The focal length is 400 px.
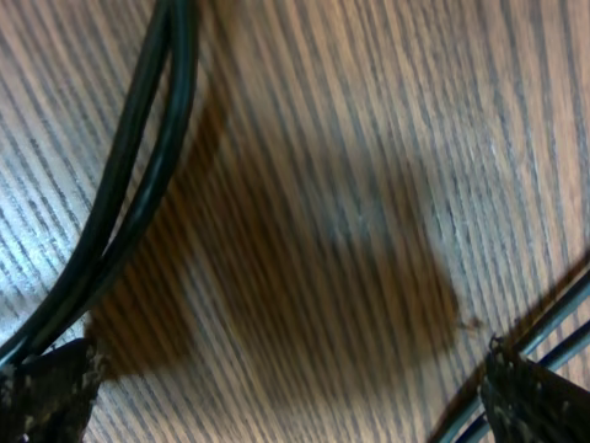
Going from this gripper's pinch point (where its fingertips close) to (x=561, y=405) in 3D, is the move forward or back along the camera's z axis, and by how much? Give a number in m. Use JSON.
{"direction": "back", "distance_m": 0.026}

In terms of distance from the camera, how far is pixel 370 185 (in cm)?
9.3

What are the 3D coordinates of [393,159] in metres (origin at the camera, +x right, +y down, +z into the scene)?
(0.023, -0.014, 0.093)

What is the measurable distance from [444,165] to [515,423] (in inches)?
2.27

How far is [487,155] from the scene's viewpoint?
3.75 inches

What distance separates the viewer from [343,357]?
105mm

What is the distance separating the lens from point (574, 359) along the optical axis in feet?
0.38

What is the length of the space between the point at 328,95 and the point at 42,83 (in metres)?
0.06

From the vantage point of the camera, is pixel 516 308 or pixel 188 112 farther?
pixel 516 308

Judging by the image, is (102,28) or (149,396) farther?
(149,396)

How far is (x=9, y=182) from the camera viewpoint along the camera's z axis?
0.08 m

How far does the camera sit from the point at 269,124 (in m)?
0.09

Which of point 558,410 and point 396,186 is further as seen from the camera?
point 396,186

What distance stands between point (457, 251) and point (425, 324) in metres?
0.02

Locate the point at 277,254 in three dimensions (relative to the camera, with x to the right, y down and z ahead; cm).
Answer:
(-0.4, 0.8, 9.4)

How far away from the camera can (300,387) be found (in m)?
0.11

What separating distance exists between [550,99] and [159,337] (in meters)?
0.11

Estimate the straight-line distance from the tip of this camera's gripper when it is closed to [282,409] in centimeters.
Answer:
2.2

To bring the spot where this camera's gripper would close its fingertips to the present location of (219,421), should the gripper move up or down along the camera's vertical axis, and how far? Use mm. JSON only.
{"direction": "down", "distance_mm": 20}

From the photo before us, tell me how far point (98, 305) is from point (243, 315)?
0.112 feet

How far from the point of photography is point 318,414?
111 mm

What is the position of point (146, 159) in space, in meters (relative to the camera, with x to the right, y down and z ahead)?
(-0.032, -0.013, 0.086)

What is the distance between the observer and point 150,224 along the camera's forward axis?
89mm

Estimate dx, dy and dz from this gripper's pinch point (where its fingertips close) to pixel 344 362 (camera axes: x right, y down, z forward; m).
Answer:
(0.014, 0.003, 0.010)
